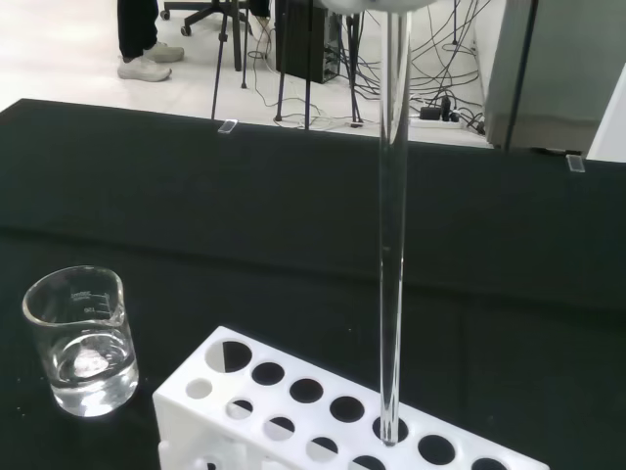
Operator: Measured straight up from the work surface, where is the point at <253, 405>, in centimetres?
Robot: 8.7 cm
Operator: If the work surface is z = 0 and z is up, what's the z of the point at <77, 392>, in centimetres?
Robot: 2.8 cm
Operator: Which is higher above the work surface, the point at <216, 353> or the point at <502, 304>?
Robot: the point at <216, 353>
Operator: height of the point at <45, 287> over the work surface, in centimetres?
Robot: 8.9 cm
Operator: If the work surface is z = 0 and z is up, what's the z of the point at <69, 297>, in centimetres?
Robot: 7.1 cm
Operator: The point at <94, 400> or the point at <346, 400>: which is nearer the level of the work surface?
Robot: the point at <94, 400>
